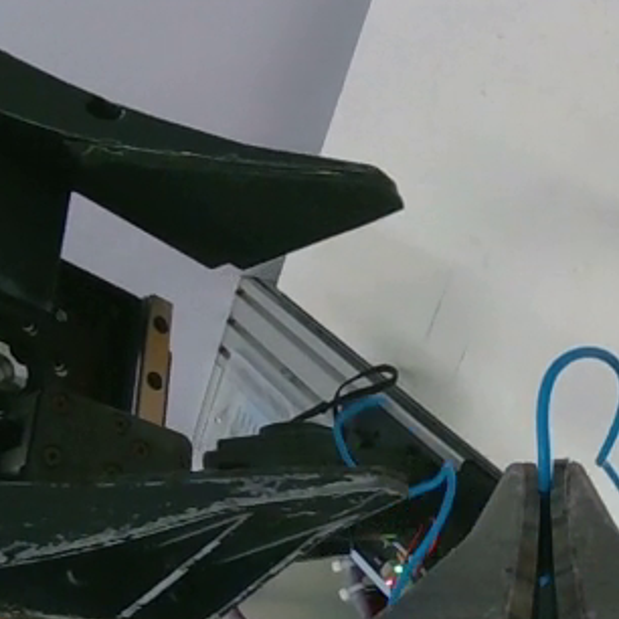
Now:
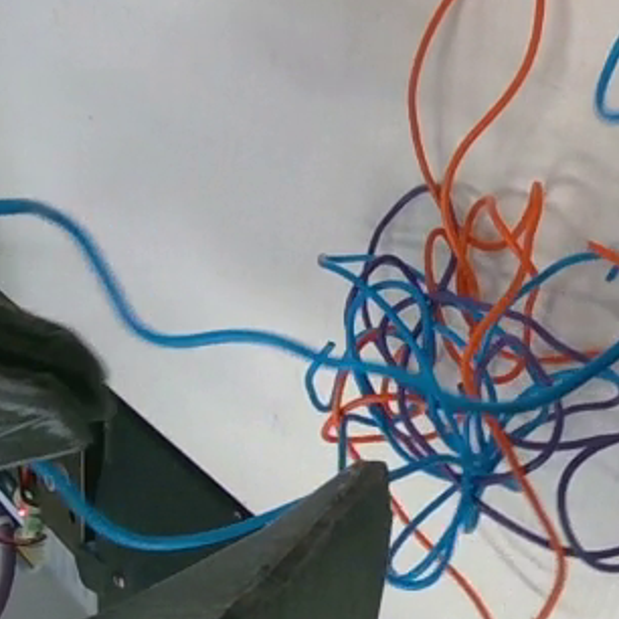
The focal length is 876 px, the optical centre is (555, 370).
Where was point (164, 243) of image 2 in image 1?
out of view
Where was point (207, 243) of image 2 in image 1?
out of view
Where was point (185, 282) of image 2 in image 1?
out of view
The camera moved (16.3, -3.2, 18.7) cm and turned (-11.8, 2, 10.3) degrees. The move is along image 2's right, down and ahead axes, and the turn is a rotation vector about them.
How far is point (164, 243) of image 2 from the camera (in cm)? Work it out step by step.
In image 1: out of view, so can't triangulate
Estimated depth ≈ 31.5 cm
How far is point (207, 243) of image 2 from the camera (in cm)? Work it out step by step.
In image 1: out of view, so can't triangulate
Estimated depth ≈ 29.7 cm
